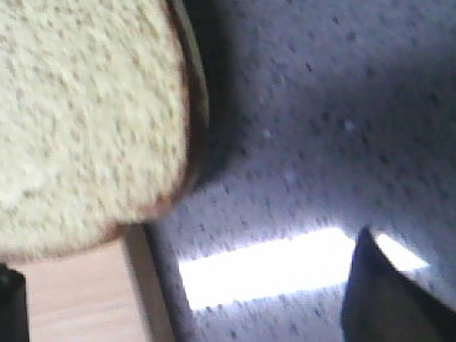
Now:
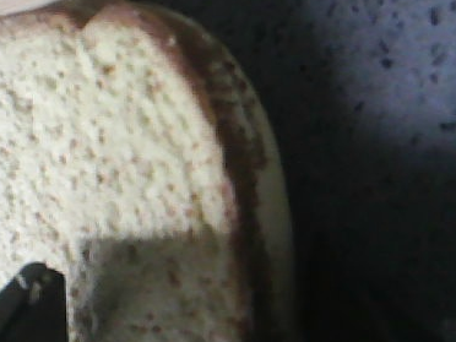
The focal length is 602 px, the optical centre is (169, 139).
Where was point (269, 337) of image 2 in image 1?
[194, 70]
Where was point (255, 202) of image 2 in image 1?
[173, 0]
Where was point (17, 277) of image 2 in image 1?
on the gripper
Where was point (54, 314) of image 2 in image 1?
on the gripper
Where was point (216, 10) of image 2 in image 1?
out of view
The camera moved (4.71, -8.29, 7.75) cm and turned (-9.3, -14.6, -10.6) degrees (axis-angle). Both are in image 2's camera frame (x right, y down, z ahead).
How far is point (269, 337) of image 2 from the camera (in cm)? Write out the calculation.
Same point in image 1: (194, 70)
Lens distortion: small
With the camera's turn undone = (194, 70) rotated by (9.3, 14.6, 10.6) degrees = (379, -16)
Disparity in y = -16 - 337 = -353 px
Pixels from centre = -16 - 139 = -155 px
Depth = (focal length * move down - pixels from centre * move ahead) / disparity = (602 * (-8.29) - (-155) * 7.75) / (-353) = (-4990.58 - (-1201.25)) / (-353) = -3789.33 / (-353) = 10.7 cm
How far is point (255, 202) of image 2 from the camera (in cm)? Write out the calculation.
Same point in image 1: (173, 0)
Lens distortion: small
With the camera's turn undone = (173, 0) rotated by (9.3, 14.6, 10.6) degrees = (372, -98)
Disparity in y = -98 - 202 = -300 px
Pixels from centre = -98 - 139 = -237 px
Depth = (focal length * move down - pixels from centre * move ahead) / disparity = (602 * (-8.29) - (-237) * 7.75) / (-300) = (-4990.58 - (-1836.75)) / (-300) = -3153.83 / (-300) = 10.5 cm
